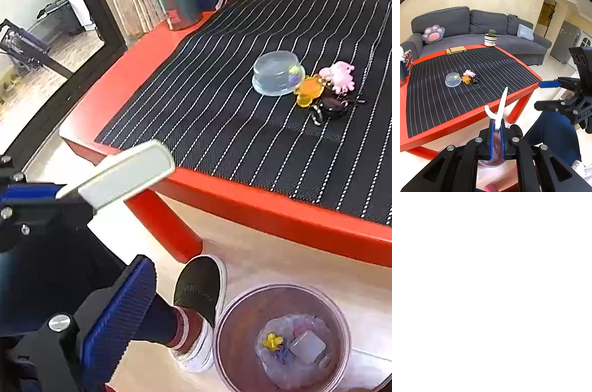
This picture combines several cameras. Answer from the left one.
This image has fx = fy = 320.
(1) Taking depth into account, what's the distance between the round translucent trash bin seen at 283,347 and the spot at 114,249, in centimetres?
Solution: 58.7
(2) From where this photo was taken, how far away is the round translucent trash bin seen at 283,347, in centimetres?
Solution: 55.7
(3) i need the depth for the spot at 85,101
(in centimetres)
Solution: 48.4
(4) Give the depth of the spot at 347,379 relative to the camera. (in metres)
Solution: 0.510
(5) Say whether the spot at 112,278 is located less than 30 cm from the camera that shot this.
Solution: No.
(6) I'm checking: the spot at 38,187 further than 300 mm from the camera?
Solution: No.
